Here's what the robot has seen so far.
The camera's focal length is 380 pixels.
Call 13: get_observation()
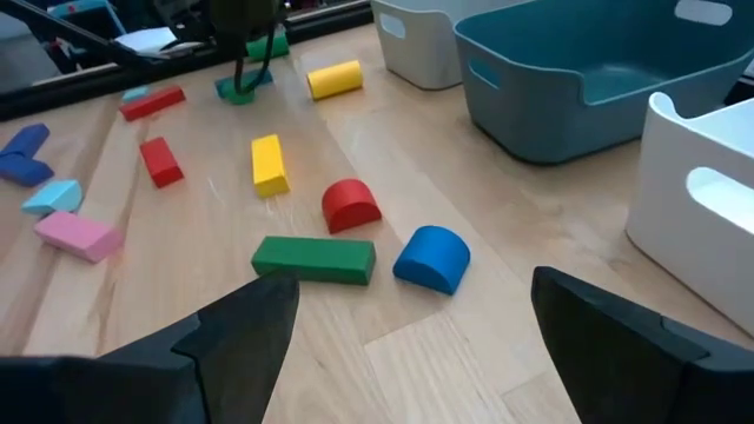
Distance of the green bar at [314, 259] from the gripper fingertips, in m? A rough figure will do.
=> 0.13 m
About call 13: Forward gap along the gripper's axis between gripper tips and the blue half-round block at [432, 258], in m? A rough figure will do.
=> 0.09 m
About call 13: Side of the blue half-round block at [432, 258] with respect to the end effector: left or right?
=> right
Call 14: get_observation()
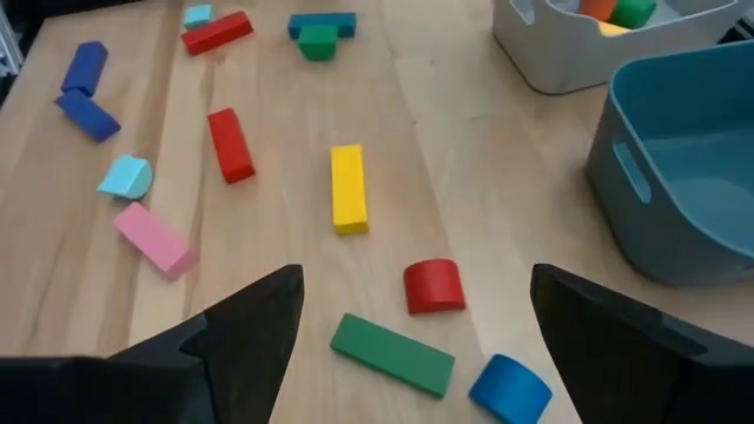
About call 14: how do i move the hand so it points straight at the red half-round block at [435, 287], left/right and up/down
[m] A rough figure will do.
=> right by 0.03 m, down by 0.07 m
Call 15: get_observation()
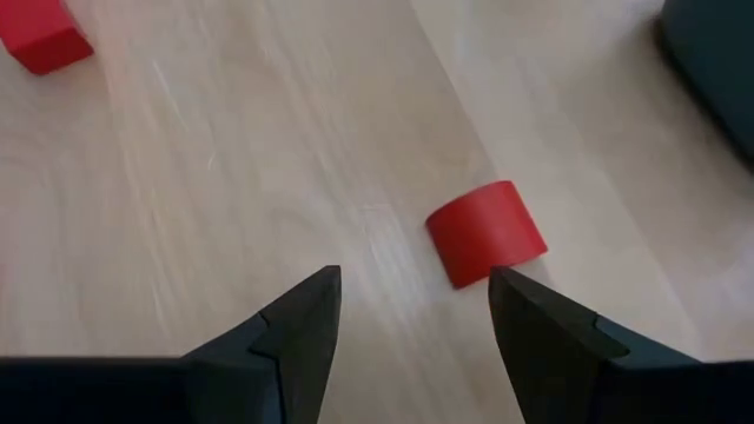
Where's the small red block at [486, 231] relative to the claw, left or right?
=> right
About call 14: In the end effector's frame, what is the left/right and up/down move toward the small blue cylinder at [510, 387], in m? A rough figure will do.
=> right by 0.06 m, down by 0.11 m
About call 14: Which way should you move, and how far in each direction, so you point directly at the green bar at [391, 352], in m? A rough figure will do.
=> left by 0.00 m, down by 0.10 m
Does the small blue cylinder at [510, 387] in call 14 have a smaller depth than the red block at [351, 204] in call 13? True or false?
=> true
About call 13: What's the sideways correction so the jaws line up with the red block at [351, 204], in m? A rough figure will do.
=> left by 0.03 m
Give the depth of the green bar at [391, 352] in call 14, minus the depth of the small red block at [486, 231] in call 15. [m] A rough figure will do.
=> 0.10 m
